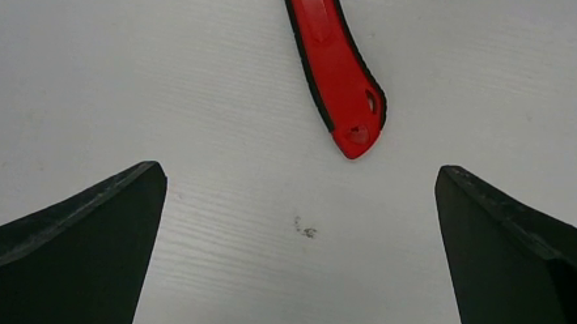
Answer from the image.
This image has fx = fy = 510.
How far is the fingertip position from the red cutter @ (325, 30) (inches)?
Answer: 6.1 inches
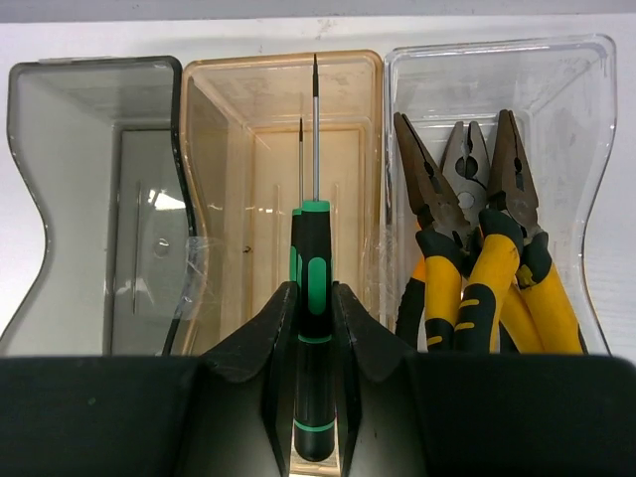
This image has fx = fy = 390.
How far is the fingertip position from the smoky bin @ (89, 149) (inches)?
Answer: 6.1 inches
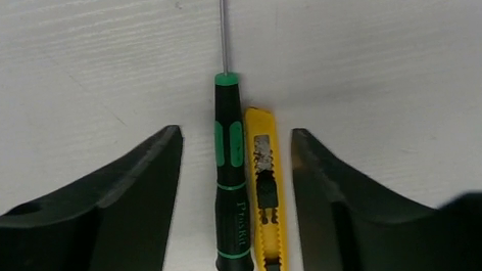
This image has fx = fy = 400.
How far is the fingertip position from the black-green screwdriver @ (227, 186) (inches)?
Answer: 1.5 inches
